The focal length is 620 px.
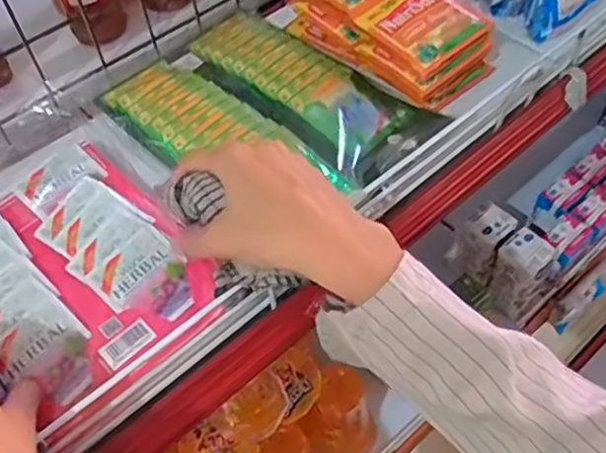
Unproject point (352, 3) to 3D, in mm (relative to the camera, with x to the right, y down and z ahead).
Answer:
(40, -181, 507)

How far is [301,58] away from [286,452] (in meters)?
0.34

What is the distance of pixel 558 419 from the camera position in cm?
32.4

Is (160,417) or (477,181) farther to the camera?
(477,181)

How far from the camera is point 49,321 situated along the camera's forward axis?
1.312 ft

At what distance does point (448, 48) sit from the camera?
18.83 inches

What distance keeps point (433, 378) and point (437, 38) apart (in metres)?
0.27

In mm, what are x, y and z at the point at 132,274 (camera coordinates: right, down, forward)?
(-114, 33, 415)

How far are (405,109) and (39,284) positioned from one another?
30.3 centimetres

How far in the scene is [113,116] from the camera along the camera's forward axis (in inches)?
19.82

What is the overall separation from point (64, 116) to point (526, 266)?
46.7cm

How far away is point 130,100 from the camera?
50.4 cm

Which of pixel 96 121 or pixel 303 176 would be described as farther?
pixel 96 121

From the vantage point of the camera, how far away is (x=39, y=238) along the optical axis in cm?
43.8

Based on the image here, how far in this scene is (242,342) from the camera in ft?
1.32

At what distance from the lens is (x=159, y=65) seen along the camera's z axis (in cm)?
53.3

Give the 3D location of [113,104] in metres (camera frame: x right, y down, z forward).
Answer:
(-0.155, -0.100, 0.507)

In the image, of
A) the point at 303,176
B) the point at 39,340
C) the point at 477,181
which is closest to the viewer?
the point at 303,176

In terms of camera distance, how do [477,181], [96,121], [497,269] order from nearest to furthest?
[96,121] → [477,181] → [497,269]

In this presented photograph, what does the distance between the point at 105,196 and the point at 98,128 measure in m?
0.07

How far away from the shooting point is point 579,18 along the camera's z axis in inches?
20.64

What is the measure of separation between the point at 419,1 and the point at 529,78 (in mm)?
105

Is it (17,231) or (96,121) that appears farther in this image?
(96,121)
